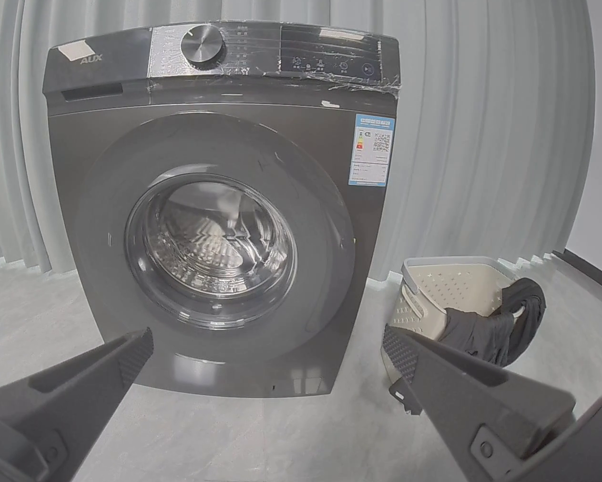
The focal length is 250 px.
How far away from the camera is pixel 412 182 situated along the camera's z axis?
1.07 meters

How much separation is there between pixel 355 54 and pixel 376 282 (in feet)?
3.48

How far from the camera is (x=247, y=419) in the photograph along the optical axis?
57.8cm

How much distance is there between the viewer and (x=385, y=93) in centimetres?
32.9

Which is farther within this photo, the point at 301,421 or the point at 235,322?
the point at 301,421

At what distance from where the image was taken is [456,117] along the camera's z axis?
972 millimetres

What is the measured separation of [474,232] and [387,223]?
0.57 m

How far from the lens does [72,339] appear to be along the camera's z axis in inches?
24.74

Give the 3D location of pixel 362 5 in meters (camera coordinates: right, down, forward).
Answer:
(0.257, -0.827, 0.652)

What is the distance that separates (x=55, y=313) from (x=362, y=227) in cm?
114.7

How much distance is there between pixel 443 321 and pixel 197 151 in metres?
0.58

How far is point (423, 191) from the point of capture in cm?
105.8

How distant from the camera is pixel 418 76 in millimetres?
797

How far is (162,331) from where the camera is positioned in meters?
0.44

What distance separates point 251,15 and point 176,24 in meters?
0.56

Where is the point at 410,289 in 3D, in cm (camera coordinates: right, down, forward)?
(28.7, 13.1, 64.0)

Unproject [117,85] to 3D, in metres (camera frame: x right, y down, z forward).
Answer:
(-0.265, -0.225, 0.257)

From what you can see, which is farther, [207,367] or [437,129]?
[437,129]

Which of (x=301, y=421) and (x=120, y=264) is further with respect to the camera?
(x=301, y=421)

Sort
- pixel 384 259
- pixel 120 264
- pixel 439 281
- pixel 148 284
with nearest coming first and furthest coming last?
pixel 120 264 < pixel 148 284 < pixel 439 281 < pixel 384 259

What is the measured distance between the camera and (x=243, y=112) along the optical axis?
0.31 meters

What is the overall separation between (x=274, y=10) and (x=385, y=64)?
26.22 inches

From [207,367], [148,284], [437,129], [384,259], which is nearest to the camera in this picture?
[148,284]
